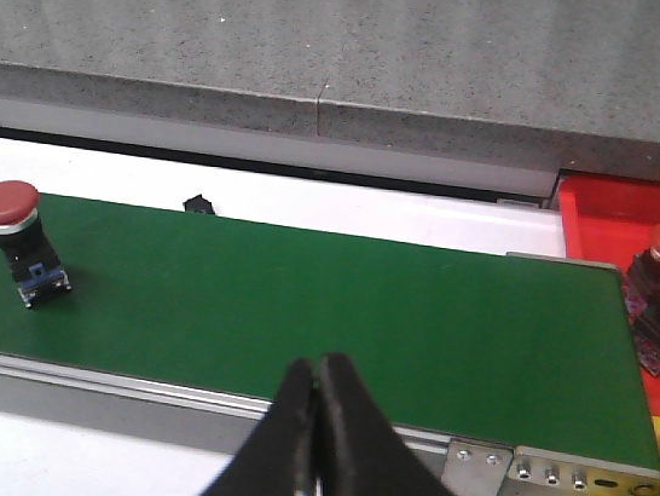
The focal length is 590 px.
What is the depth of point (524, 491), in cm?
36.4
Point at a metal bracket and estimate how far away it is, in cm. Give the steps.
Position in the image: (478, 465)
Edge pixels: (445, 466), (502, 480)
Apparent size = sqrt((502 - 445)^2 + (480 - 466)^2) = 59 px
Physical size ≈ 3.1 cm
Distance from the camera = focal length * physical size / apparent size = 590 * 3.1 / 59 = 31.0 cm
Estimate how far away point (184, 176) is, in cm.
60.1
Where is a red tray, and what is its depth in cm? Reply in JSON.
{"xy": [608, 212], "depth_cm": 53.6}
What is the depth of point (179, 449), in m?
0.384
